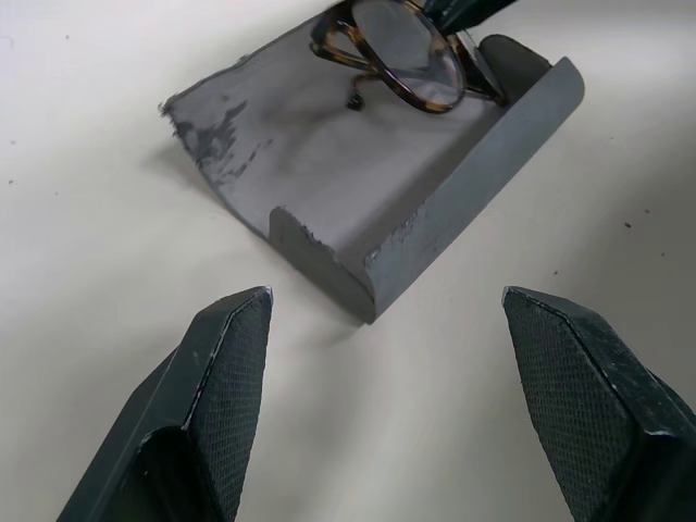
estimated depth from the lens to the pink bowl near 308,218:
no pink bowl in view
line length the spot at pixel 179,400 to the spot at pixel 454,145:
18.3 centimeters
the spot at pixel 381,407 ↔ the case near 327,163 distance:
11.4 centimeters
